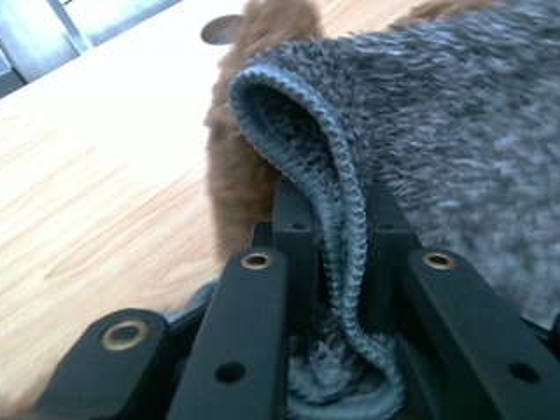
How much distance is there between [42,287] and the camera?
23.6cm

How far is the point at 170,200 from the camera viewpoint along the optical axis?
257 millimetres

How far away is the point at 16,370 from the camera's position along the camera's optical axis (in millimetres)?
210

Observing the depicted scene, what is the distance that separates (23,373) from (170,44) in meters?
0.291

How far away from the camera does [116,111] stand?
0.320m

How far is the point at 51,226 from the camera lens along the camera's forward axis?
0.262 meters

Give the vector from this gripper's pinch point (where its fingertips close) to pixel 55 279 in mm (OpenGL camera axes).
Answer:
(-147, -47, -131)

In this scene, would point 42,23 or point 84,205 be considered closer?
point 84,205

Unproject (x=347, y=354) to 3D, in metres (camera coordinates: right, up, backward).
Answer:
(0.016, -0.034, -0.087)

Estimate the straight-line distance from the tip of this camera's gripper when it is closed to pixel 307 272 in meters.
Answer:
0.029

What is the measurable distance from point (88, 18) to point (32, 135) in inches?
68.20

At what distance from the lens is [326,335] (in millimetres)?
90

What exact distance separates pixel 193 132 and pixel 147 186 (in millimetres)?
55

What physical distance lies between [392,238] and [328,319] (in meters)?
0.026

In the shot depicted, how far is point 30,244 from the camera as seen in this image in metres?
0.257

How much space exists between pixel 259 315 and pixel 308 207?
37mm

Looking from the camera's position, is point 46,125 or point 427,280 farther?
point 46,125

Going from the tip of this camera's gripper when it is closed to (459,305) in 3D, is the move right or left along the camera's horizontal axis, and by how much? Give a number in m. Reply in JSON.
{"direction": "right", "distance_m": 0.019}

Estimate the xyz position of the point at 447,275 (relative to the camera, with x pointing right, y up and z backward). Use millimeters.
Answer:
(32, -13, -71)

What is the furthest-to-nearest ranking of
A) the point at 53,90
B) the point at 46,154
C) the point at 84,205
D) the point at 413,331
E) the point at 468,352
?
1. the point at 53,90
2. the point at 46,154
3. the point at 84,205
4. the point at 413,331
5. the point at 468,352

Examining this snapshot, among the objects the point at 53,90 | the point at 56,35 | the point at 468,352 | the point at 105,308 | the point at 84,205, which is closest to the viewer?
the point at 468,352

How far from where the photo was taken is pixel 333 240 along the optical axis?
9.2 cm

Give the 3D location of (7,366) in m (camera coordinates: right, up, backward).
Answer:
(-0.146, -0.084, -0.212)

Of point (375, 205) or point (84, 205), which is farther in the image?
point (84, 205)

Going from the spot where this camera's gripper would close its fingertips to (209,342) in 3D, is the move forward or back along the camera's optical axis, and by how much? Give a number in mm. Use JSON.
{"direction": "back", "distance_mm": 49}

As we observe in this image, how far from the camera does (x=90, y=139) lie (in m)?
0.306

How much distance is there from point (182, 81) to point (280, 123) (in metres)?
0.260
